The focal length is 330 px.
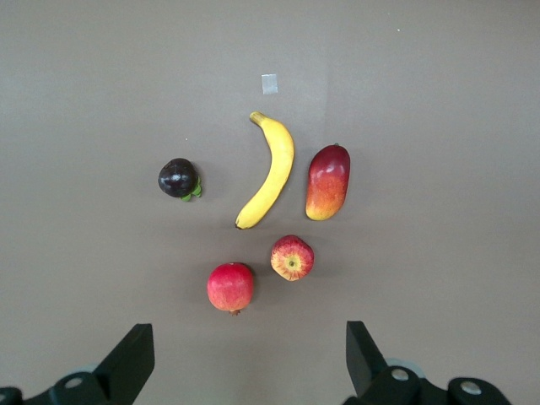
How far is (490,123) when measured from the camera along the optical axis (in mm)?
522

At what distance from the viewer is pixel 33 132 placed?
1.786 ft

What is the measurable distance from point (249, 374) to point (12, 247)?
1.597 ft

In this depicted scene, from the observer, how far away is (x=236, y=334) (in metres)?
0.60

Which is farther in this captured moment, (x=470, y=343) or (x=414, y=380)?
(x=470, y=343)

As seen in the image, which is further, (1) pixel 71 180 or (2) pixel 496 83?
(1) pixel 71 180

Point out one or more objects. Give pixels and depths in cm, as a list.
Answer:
- apple [292, 258]: 50.8 cm
- banana [272, 173]: 51.5 cm

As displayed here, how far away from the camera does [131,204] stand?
1.840 ft

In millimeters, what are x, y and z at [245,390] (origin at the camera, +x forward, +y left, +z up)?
(615, 52, -349)

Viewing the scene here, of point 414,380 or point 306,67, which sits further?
point 306,67

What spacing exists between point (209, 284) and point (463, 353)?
1.557ft

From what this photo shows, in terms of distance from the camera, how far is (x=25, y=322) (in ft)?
1.98

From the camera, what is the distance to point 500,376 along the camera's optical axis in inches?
23.41

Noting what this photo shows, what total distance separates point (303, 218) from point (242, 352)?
276mm

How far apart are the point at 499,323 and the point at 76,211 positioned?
2.533 ft

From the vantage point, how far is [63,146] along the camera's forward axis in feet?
1.79

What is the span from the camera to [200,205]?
1.832 feet

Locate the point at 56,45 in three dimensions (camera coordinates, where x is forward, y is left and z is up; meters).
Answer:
(0.520, 0.347, 0.257)
